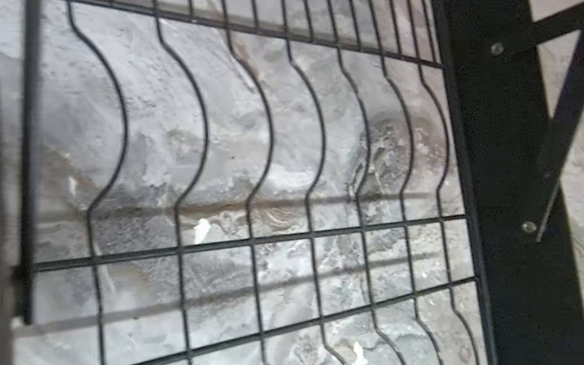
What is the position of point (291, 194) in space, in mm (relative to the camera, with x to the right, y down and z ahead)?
(-3, 7, 239)

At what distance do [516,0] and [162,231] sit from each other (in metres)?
0.233

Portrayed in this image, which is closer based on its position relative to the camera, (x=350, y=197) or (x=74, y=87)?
(x=74, y=87)

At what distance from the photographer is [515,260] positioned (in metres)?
0.288

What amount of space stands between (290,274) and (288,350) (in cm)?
3.6

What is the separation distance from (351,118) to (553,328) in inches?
6.03

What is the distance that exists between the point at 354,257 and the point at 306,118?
7.8 cm

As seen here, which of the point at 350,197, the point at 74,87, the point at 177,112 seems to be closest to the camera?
the point at 74,87

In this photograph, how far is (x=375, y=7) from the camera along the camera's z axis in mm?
323

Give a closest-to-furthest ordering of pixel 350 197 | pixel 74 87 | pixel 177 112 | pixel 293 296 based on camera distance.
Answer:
pixel 74 87 → pixel 177 112 → pixel 293 296 → pixel 350 197

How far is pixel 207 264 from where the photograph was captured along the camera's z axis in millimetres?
195

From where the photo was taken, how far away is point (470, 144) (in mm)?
302

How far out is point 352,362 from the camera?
0.813 ft

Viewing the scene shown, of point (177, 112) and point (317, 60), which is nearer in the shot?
point (177, 112)

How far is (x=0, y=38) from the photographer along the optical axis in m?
0.151

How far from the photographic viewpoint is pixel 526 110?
0.288 metres

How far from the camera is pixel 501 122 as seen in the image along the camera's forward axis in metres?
0.294

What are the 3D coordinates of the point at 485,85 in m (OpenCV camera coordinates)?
(0.105, -0.050, 0.298)

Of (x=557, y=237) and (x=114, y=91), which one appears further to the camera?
(x=557, y=237)

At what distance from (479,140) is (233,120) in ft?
0.511

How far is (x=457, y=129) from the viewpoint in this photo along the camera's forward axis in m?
0.304

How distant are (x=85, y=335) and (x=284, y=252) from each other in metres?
0.109

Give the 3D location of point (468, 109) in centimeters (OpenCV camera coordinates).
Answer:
(9.8, -3.8, 30.3)
